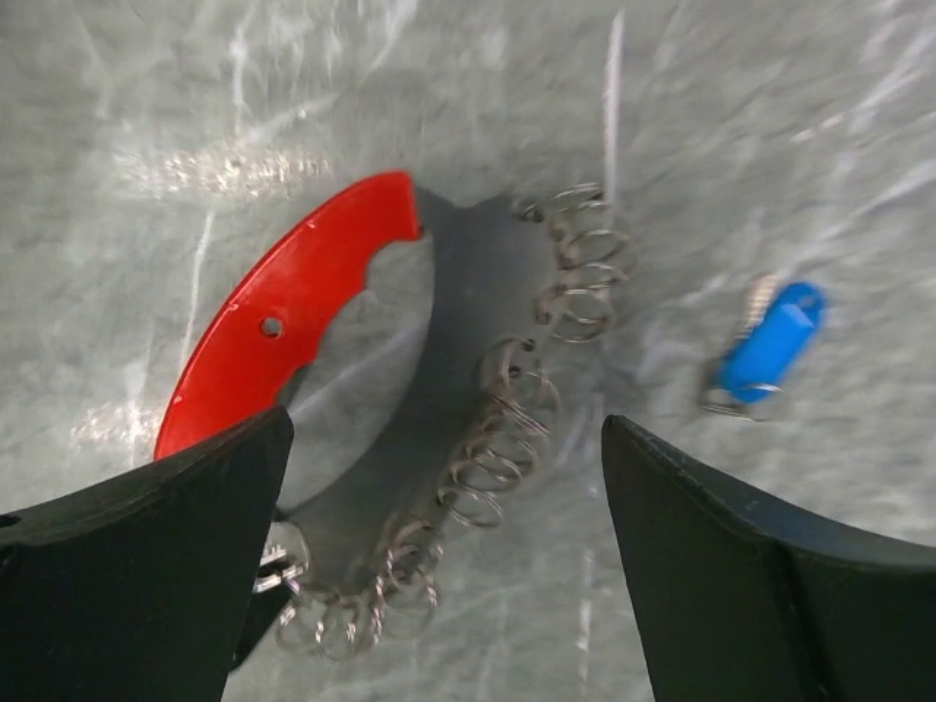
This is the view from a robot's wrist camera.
Question: If a sheet were pulled sideways across the picture so it covered the red curved clip before the tiny blue-headed key @ (758, 364), which side would it come from, right or left?
Answer: Left.

Question: Suppose someone at the camera is told the tiny blue-headed key @ (758, 364) is leftward of the red curved clip. Were they told the truth?
Answer: No.

